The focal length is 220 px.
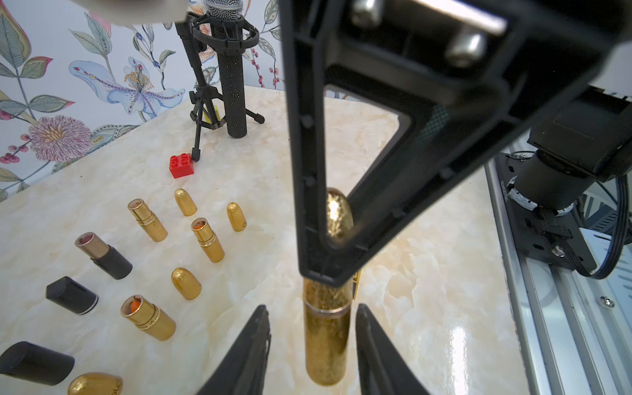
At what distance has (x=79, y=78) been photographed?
43.0 centimetres

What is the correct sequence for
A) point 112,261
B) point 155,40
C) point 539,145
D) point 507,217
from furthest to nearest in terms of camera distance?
point 155,40 → point 507,217 → point 539,145 → point 112,261

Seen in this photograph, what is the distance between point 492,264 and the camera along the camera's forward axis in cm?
26.0

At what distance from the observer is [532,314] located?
0.224 m

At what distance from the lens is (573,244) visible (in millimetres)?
265

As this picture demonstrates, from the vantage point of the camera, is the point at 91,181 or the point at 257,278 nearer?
the point at 257,278

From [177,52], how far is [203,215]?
51.0 cm

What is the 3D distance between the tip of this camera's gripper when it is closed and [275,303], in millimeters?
157

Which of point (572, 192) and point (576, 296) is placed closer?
point (576, 296)

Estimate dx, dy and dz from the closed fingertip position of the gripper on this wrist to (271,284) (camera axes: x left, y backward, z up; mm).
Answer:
(47, -154, -47)

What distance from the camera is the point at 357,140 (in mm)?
449

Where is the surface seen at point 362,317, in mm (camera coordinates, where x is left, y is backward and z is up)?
(-19, -85, -45)

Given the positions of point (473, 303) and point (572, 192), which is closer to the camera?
point (473, 303)

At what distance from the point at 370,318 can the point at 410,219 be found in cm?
4.2

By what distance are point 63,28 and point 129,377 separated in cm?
55.2

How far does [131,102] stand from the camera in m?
0.522

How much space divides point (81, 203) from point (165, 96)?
0.354 m

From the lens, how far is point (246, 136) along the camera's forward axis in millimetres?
468

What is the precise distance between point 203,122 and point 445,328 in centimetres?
48.5

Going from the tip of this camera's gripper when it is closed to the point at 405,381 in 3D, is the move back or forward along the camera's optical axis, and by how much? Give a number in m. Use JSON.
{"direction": "back", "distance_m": 0.037}

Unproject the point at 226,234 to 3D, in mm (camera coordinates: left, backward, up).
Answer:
(116, -298, -54)

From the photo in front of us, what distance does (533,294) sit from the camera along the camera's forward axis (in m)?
0.238

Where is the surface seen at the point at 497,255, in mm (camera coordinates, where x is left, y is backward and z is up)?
(-224, -269, -72)

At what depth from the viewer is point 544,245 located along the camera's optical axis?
0.874 ft

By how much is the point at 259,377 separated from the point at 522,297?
29.0 cm

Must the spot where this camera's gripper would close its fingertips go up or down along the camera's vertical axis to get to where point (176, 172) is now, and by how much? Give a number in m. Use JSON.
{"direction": "up", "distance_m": 0.082}

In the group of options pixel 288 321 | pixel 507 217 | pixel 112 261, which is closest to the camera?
pixel 288 321
